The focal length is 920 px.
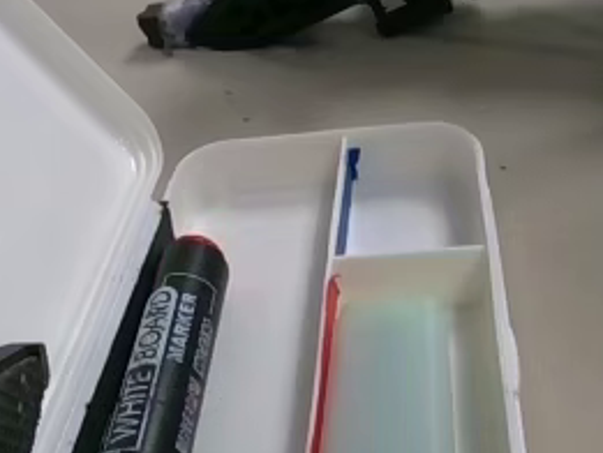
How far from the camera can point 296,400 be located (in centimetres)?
19.1

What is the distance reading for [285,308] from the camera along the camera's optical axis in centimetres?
21.6

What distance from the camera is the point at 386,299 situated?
0.673ft

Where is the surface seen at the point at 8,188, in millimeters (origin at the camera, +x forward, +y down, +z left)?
(198, -8, 63)

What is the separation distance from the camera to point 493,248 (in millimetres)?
202

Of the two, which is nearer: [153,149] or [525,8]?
[153,149]

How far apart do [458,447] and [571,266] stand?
61 mm

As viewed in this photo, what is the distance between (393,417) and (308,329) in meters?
0.039

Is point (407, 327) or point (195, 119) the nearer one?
point (407, 327)

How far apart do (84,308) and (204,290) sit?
0.027 metres

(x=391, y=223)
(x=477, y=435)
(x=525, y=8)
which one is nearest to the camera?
(x=477, y=435)

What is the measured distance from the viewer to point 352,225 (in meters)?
0.238

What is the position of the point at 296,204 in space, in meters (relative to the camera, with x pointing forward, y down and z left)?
(0.249, -0.005, 0.001)

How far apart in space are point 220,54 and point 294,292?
5.71 inches

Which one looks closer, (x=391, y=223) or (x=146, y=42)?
(x=391, y=223)

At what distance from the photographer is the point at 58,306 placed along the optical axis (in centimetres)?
19.3

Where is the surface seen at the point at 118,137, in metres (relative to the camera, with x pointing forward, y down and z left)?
(0.241, -0.023, 0.048)

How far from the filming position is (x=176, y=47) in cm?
34.5

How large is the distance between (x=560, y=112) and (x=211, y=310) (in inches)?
5.04

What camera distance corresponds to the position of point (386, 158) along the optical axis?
0.255 meters

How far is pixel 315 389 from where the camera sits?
179 millimetres

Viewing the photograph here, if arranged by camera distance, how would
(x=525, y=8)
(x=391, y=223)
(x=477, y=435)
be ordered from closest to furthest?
(x=477, y=435)
(x=391, y=223)
(x=525, y=8)

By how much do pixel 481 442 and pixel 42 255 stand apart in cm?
10.0
